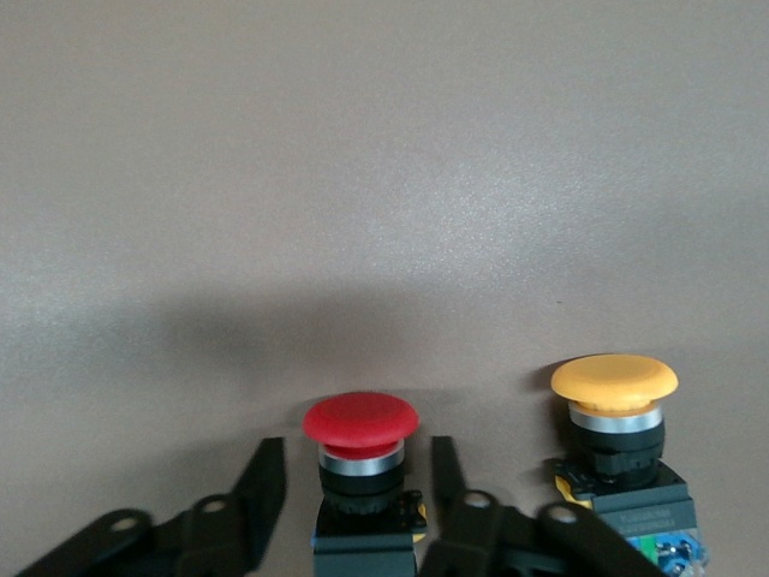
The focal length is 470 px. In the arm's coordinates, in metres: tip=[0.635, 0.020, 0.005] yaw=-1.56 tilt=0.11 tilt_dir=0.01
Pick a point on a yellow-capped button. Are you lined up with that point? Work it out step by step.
Yellow-capped button: pixel (613, 410)
Where the gripper would land: (356, 459)
Gap right in the image ≈ 0.084 m
Gap up in the image ≈ 0.020 m
Image right, in the arm's axes = (cos(yaw), sin(yaw)) = (cos(-1.56), sin(-1.56)) = (0.011, -1.000)
Image up, in the arm's axes = (-sin(yaw), cos(yaw)) = (1.000, 0.011)
Move = gap right · image right + gap up · image up = 0.084 · (0.011, -1.000) + 0.020 · (1.000, 0.011) = (0.021, -0.084) m
Target = tip + move = (0.635, 0.020) + (0.021, -0.084) = (0.656, -0.064) m
Distance to move = √(0.021² + (-0.084)²) = 0.087 m
Lined up (within 0.02 m)? 0.087 ≥ 0.02, so no
